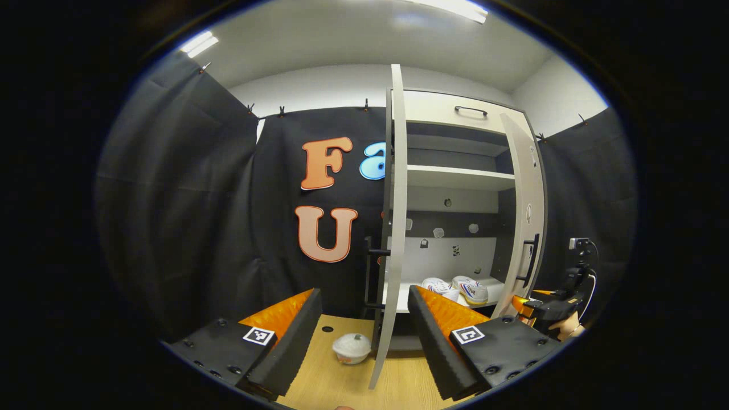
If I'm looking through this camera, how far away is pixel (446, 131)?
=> About 0.497 m from the camera.
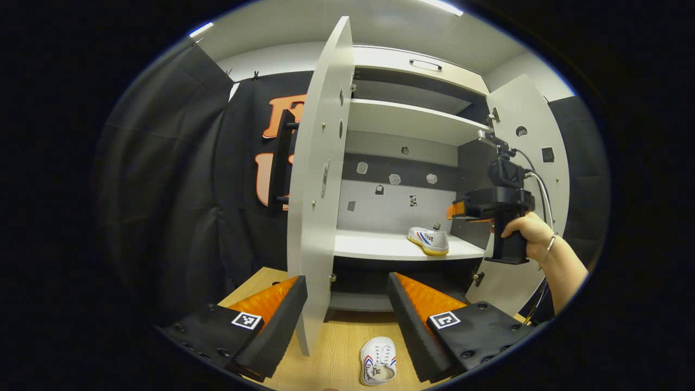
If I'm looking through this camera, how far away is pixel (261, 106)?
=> About 0.823 m from the camera.
